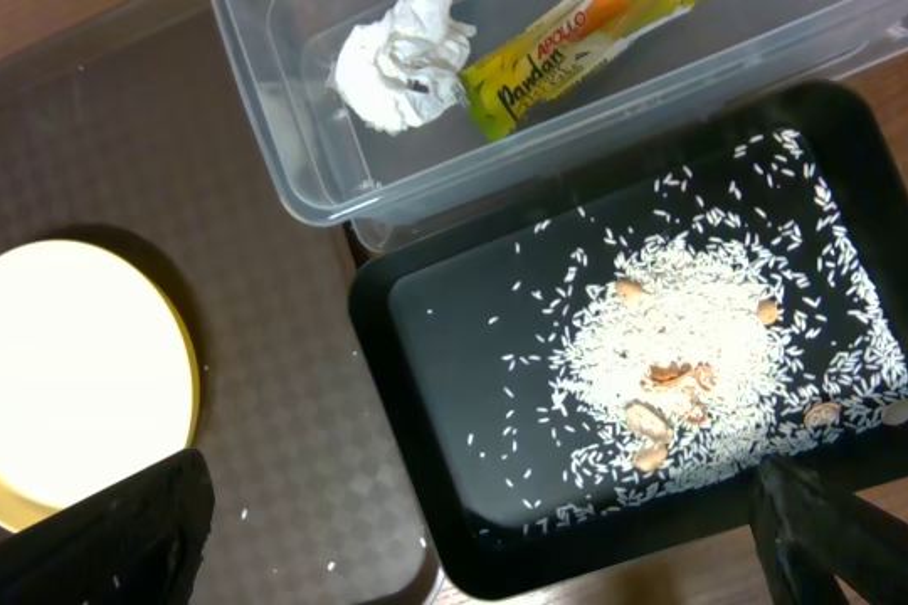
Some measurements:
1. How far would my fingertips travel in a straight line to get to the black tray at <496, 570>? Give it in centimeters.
23.0 centimeters.
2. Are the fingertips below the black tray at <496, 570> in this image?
No.
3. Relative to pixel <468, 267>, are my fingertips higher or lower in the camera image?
Lower.
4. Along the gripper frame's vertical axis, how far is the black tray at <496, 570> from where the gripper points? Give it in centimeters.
18.5 centimeters down.
